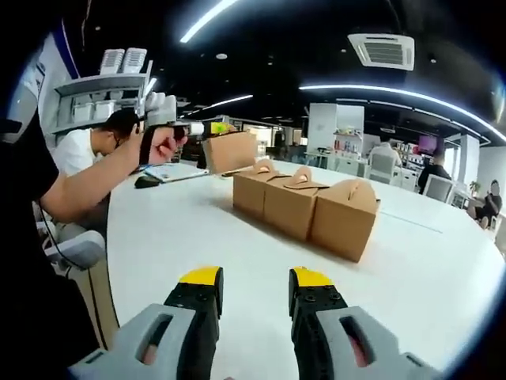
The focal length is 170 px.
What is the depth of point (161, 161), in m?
0.32
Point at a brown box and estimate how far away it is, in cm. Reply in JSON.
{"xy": [346, 206], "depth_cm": 21.1}
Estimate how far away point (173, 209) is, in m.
0.36
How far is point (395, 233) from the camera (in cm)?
27.9
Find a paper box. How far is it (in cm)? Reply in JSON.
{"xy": [229, 152], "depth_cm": 36.3}
